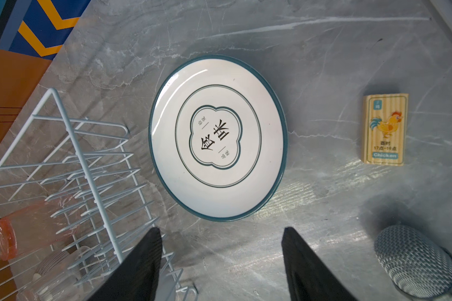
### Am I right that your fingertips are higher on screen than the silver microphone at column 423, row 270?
yes

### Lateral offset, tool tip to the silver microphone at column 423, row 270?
right by 0.151 m

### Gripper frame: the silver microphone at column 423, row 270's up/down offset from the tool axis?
down by 0.062 m

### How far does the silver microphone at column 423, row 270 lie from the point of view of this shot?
approximately 0.139 m

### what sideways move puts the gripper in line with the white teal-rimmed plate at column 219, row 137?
left by 0.005 m

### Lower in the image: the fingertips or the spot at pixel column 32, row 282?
the spot at pixel column 32, row 282

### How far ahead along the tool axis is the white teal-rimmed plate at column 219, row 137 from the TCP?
approximately 0.132 m

